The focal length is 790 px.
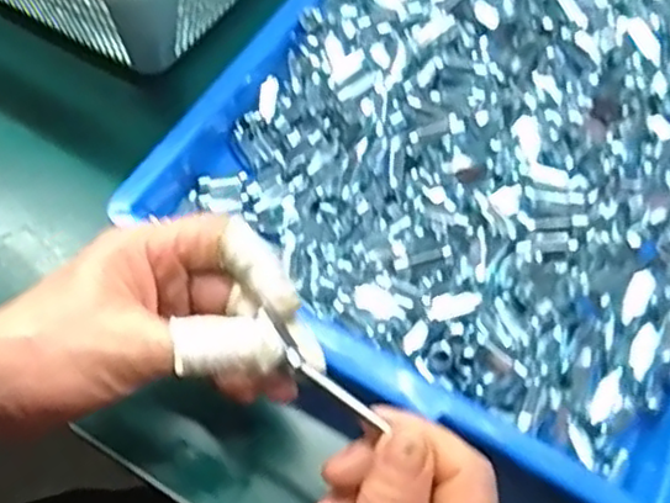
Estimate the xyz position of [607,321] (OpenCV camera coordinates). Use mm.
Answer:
(127, 33, 389)

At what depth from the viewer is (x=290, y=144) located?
0.45 metres

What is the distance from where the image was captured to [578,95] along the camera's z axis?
16.44 inches

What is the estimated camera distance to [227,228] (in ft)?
1.08

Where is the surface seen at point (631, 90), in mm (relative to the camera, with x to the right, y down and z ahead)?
(149, -82, 423)

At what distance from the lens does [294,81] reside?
45.4 centimetres

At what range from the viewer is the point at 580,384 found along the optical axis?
0.38 metres

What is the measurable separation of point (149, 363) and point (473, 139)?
20.6 centimetres

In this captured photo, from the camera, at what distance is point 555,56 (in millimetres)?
423

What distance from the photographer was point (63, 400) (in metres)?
0.29

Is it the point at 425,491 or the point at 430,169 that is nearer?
the point at 425,491

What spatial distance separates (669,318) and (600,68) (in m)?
0.13

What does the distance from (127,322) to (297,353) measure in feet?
0.23

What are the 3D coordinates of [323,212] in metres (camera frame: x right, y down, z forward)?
(-0.007, -0.021, 0.435)

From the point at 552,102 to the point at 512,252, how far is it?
8.3cm

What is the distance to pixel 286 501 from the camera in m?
0.38

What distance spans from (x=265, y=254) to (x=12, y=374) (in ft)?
0.37

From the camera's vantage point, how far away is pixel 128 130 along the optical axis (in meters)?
0.48

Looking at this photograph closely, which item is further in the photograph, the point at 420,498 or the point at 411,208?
the point at 411,208

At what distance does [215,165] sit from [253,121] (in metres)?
0.04

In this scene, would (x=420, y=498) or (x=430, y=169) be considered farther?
(x=430, y=169)
